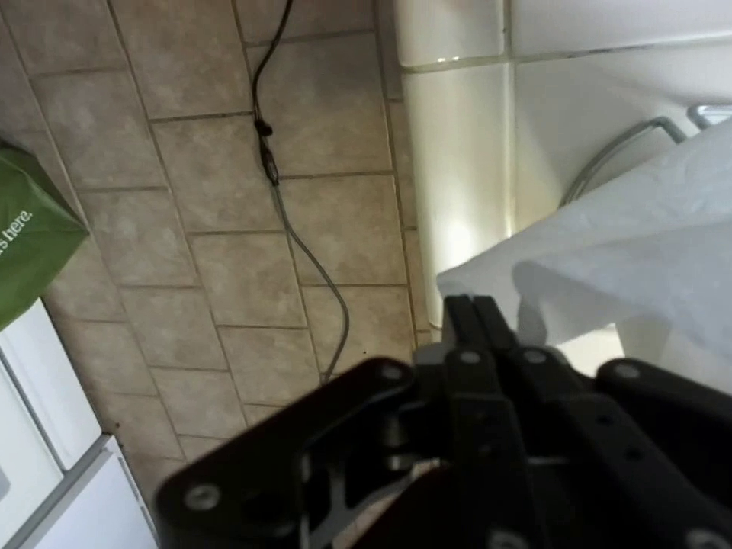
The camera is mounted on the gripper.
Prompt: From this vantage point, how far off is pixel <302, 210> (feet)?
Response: 5

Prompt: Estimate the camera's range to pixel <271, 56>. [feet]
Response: 4

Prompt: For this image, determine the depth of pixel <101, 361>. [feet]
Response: 6

